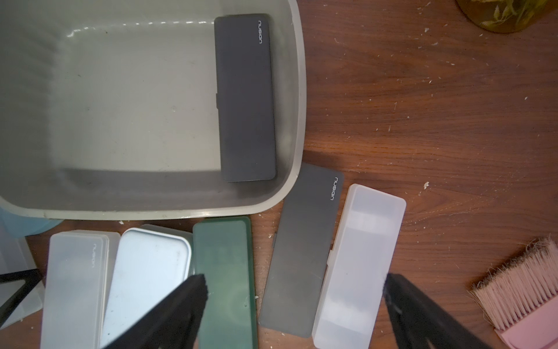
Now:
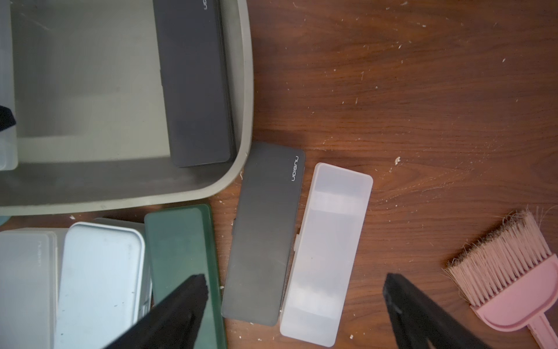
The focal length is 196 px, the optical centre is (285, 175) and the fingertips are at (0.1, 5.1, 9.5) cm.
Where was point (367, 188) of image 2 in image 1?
[400, 210]
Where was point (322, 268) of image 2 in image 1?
[355, 284]
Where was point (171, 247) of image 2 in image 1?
[215, 256]
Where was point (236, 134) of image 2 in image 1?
[279, 154]
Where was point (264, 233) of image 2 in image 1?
[302, 248]
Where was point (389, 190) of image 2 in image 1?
[418, 212]
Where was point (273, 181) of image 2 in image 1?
[313, 199]
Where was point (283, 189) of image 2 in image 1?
[322, 207]
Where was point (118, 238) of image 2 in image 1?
[168, 245]
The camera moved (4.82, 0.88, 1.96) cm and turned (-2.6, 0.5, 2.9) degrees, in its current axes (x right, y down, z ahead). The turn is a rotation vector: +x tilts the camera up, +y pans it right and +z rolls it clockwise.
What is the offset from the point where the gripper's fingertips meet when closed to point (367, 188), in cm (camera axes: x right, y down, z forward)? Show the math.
Match in image 1: (400, 210)
Lens distortion: small
Corrected for the turn = (400, 210) rotated by (2.6, -0.5, -2.9) degrees = (398, 195)
Shift in x = 398 - 367 = 31 px
Pixels from centre = 398 - 285 = 113 px
Depth = (focal length * move right - pixels from centre * move ahead) / shift = (196 * 4.82 - 113 * 1.96) / 31 = (944.72 - 221.48) / 31 = 723.24 / 31 = 23.3 cm
Right of the camera: about 9.7 cm
Down from the camera: about 1.4 cm
Offset = (right, down, depth) - fingertips = (9.7, 1.4, 23.3) - (0.1, 5.1, 9.5) = (9.6, -3.7, 13.8) cm
Between the fingers? no
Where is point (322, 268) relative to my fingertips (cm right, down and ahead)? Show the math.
Match in image 1: (355, 284)
Lens distortion: small
Corrected for the turn = (355, 284) rotated by (2.6, -0.5, -2.9) degrees = (357, 269)
Shift in x = 357 - 322 = 35 px
Pixels from centre = 357 - 285 = 72 px
Depth = (focal length * move right - pixels from centre * move ahead) / shift = (196 * 4.82 - 72 * 1.96) / 35 = (944.72 - 141.12) / 35 = 803.6 / 35 = 23.0 cm
Right of the camera: about 4.3 cm
Down from the camera: about 10.2 cm
Offset = (right, down, depth) - fingertips = (4.3, 10.2, 23.0) - (0.1, 5.1, 9.5) = (4.2, 5.1, 13.5) cm
Between the fingers? no
